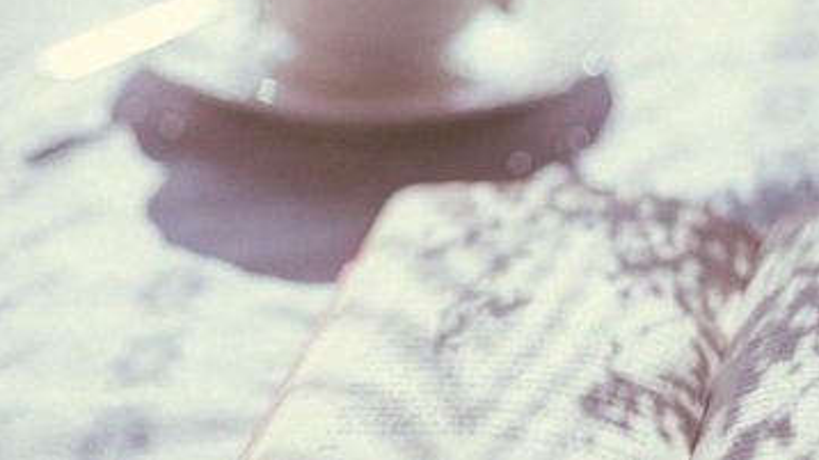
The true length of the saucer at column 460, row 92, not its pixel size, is fourteen centimetres.
